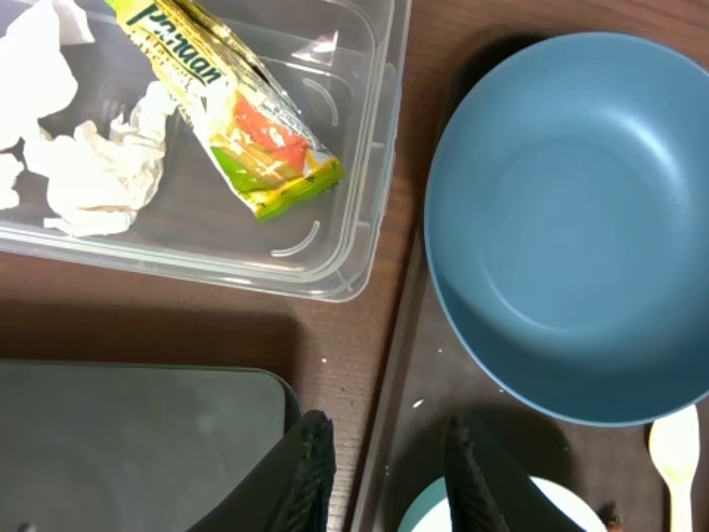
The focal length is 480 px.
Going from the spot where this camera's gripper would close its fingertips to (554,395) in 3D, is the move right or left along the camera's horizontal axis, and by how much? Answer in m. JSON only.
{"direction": "right", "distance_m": 0.099}

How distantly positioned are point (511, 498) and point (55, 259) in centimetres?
26.9

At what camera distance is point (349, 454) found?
0.271 meters

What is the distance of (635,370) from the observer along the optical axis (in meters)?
0.263

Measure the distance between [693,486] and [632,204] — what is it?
182 mm

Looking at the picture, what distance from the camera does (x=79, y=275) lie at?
10.29 inches

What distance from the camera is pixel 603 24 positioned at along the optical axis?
11.65 inches

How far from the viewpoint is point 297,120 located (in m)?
0.246

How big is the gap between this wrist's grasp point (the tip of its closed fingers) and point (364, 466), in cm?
19.3

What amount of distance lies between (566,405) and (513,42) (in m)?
0.216

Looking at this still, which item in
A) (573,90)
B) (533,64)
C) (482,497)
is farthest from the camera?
(573,90)

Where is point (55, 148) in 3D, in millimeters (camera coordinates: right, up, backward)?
(-136, 54, -227)

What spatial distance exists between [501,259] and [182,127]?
0.195m

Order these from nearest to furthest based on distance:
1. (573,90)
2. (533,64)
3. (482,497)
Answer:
(482,497) < (533,64) < (573,90)

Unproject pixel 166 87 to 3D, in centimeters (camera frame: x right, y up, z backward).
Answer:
(-9.4, 8.9, -24.5)

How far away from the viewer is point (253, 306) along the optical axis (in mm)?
269

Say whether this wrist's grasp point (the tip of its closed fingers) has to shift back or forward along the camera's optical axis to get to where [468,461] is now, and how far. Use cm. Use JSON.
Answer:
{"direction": "back", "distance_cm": 2.2}

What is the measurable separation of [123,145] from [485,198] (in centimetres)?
19.2

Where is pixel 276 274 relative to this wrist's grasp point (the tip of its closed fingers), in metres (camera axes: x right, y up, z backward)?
(-0.048, 0.029, -0.175)

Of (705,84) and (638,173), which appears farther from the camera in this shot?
(638,173)

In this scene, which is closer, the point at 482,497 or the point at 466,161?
the point at 482,497

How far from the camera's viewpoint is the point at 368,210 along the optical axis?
0.903 ft

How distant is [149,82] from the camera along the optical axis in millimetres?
266

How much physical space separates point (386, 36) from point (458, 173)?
94mm

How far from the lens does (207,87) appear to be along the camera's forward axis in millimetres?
243

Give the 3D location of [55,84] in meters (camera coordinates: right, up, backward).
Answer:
(-0.140, 0.085, -0.233)

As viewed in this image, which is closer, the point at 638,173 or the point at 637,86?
the point at 637,86
